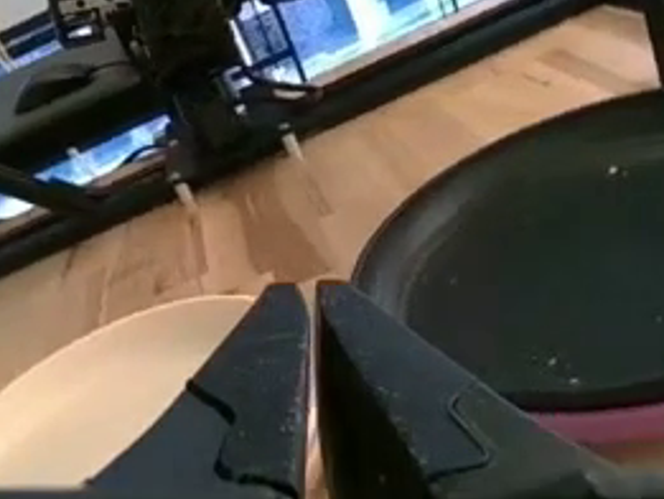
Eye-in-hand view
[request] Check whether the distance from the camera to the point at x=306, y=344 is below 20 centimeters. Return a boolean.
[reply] True
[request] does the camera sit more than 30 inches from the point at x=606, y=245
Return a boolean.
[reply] False
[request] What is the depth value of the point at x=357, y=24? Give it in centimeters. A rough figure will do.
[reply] Its depth is about 337 centimeters.
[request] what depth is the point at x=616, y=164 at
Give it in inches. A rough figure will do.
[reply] That's 15 inches.
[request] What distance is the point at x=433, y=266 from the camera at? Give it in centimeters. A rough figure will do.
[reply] About 36 centimeters from the camera.
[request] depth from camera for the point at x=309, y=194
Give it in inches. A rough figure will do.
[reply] Roughly 25 inches from the viewpoint.
